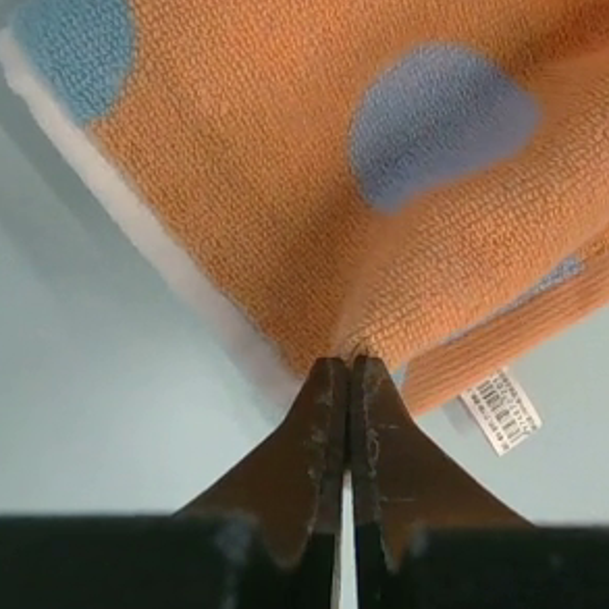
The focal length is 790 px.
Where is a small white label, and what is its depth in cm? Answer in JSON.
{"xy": [501, 410], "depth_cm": 22.1}
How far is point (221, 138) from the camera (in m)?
0.167
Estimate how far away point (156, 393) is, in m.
0.193
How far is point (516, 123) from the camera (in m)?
0.173
